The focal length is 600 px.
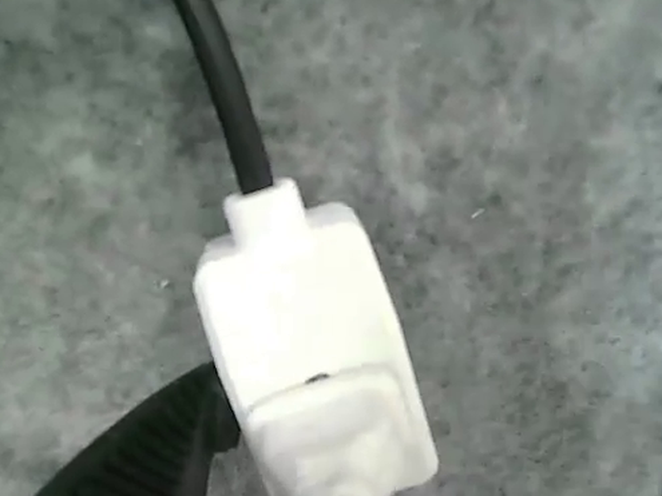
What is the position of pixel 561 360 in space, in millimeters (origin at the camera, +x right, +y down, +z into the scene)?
(45, 22, 120)

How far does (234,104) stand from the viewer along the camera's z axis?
0.285 ft

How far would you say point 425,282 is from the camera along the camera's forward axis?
0.109 metres

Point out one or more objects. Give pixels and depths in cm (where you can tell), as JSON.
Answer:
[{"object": "white plug", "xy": [341, 453], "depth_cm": 9.3}, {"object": "grey mat", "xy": [562, 153], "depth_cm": 10.5}, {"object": "black cord", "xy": [215, 78]}]

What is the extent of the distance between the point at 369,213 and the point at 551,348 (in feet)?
0.153

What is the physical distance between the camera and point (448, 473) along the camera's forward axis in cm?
12.6

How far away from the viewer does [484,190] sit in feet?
0.344

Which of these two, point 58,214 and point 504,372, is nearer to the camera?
point 58,214

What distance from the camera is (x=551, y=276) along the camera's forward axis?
0.113m

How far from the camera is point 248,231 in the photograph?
0.298ft

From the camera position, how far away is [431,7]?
9.3 centimetres

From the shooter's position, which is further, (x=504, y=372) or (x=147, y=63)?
(x=504, y=372)

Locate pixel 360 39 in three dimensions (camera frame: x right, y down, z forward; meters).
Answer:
(0.004, -0.032, 0.093)

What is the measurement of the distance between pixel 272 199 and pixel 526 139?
0.147ft

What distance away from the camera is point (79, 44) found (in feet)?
0.290

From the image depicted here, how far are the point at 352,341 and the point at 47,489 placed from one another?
0.162ft

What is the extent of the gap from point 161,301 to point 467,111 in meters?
0.060
